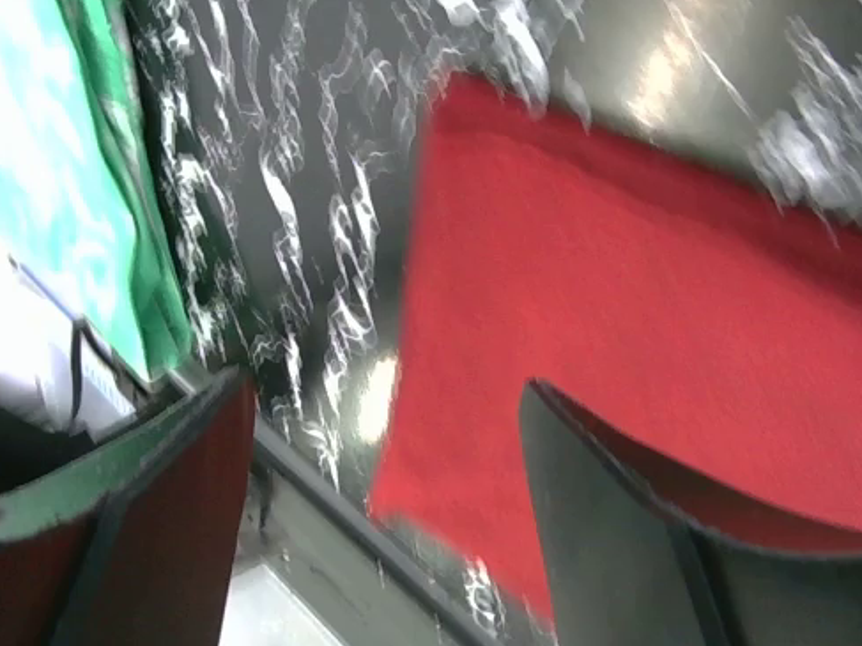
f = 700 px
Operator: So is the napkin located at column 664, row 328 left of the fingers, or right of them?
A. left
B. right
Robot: B.
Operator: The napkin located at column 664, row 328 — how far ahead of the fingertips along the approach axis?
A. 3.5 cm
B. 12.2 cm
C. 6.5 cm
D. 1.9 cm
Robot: C.
